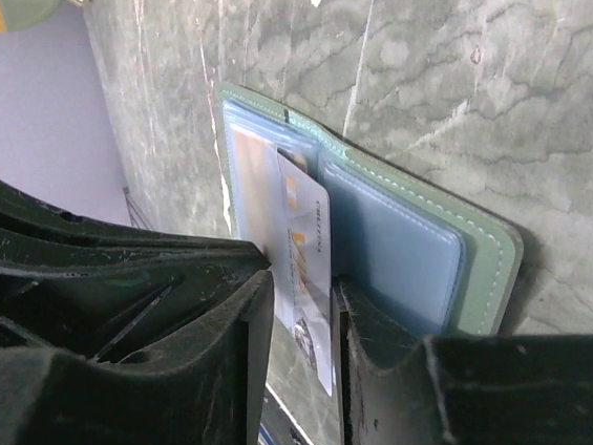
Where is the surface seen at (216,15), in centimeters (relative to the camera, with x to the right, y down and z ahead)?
(-3.8, -9.8, 19.8)

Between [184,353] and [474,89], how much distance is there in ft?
0.268

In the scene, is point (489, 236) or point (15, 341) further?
point (15, 341)

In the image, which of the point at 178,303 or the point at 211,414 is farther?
the point at 178,303

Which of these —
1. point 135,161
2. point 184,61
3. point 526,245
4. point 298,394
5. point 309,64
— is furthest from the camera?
point 135,161

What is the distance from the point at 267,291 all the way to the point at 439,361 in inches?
4.30

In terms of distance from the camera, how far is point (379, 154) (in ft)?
0.396

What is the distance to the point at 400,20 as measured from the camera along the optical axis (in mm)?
101

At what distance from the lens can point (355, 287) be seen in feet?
0.421

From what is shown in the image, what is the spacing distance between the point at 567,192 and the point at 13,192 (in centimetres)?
18.4

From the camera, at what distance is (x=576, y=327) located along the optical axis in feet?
0.261

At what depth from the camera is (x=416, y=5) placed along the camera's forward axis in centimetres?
9.5

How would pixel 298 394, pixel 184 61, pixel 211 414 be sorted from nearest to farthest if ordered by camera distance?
1. pixel 211 414
2. pixel 298 394
3. pixel 184 61

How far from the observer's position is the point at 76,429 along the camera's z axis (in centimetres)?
3.6

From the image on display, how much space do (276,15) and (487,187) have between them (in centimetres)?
10.4

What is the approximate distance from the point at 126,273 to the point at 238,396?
0.093 metres

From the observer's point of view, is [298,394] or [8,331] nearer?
[8,331]

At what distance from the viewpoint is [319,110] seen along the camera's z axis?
0.468ft

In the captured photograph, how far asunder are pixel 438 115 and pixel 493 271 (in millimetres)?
39

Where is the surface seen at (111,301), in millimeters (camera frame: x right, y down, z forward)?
(-73, 31, 166)

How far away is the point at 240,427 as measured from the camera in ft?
0.279

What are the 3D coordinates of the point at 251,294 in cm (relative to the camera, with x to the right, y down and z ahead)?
(-1.3, 2.2, 12.4)

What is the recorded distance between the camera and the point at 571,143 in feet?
0.238
